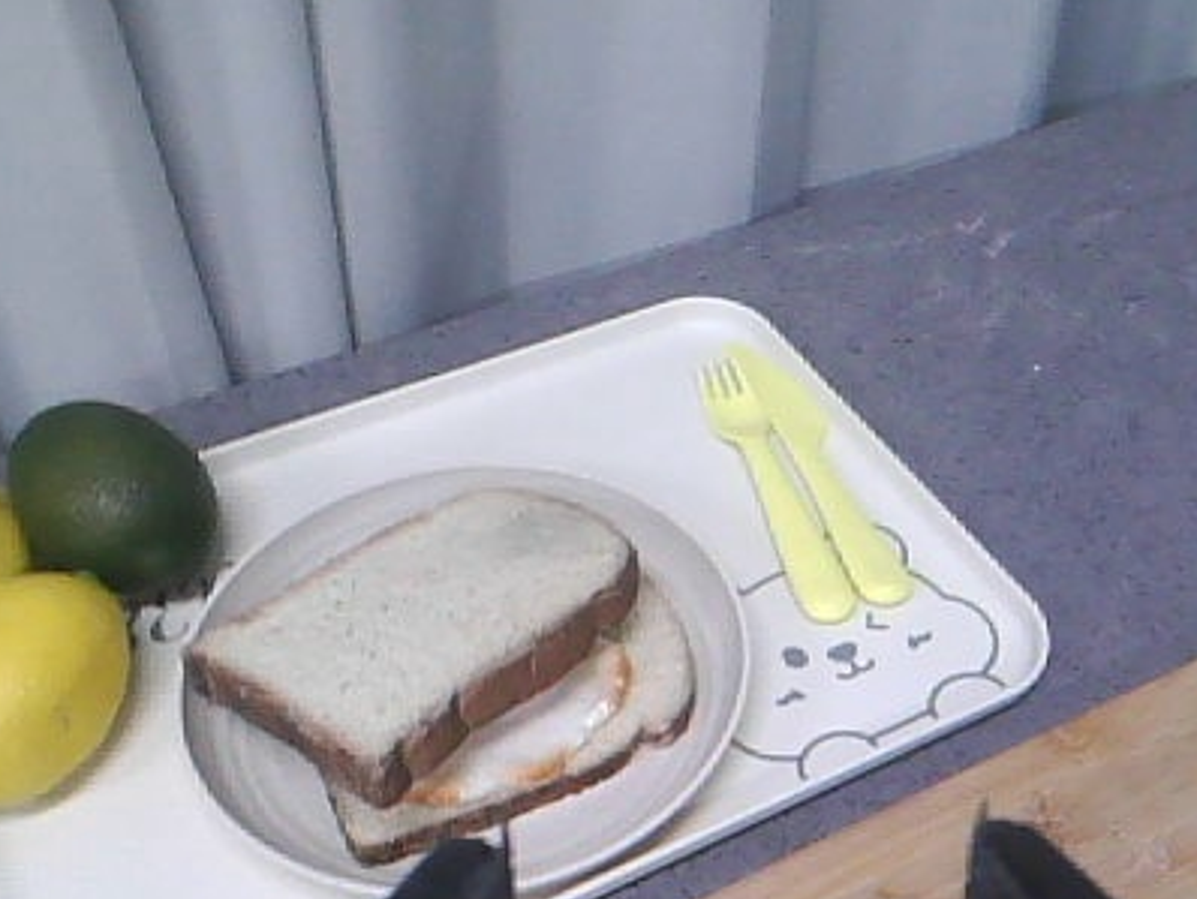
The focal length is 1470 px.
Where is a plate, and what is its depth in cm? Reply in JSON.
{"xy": [257, 780], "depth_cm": 50.0}
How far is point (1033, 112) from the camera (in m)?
0.826
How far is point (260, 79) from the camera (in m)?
0.580
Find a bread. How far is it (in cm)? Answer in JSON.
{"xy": [431, 629], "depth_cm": 48.6}
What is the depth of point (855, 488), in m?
0.607
